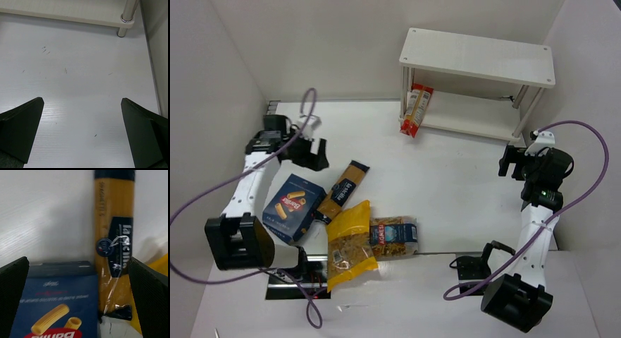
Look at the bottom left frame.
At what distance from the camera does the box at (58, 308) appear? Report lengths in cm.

It's 24.6 centimetres away.

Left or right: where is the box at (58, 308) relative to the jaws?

Pretty sure it's left.

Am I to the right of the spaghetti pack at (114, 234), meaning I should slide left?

No.

